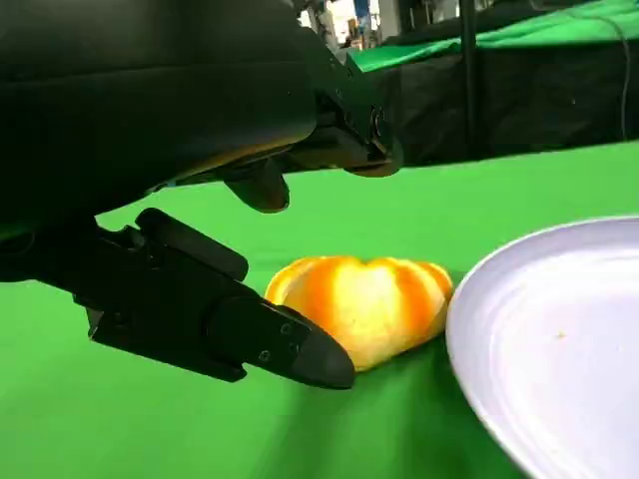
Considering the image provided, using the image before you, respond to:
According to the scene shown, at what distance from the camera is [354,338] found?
0.564 feet

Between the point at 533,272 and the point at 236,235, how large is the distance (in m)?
0.289

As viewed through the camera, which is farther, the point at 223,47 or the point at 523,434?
the point at 523,434

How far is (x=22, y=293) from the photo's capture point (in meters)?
0.412

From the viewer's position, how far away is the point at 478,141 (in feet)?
2.366

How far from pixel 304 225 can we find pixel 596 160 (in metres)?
0.280

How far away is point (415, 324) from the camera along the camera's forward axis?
0.604 feet

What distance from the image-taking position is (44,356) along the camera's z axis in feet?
0.935

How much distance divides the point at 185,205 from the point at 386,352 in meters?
0.469

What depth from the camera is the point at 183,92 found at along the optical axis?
0.214 ft

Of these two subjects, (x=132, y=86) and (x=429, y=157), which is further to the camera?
(x=429, y=157)

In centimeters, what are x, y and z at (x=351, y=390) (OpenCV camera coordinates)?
(1.3, 7.2, 18.8)

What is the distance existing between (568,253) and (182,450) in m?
0.225

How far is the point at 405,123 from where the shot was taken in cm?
74.8

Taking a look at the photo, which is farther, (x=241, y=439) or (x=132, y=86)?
(x=241, y=439)

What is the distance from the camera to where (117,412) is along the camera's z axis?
0.701ft

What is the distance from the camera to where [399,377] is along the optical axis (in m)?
0.188

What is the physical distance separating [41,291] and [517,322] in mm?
441

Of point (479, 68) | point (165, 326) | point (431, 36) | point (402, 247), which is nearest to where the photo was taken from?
point (165, 326)

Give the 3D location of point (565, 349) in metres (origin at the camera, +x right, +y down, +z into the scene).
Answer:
(0.109, 0.049, 0.176)

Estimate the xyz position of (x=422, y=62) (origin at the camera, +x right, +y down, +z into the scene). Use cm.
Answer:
(17.7, -32.4, 70.6)

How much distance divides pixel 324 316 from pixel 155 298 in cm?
9.5

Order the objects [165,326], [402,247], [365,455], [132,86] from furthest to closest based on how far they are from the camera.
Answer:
[402,247], [365,455], [165,326], [132,86]
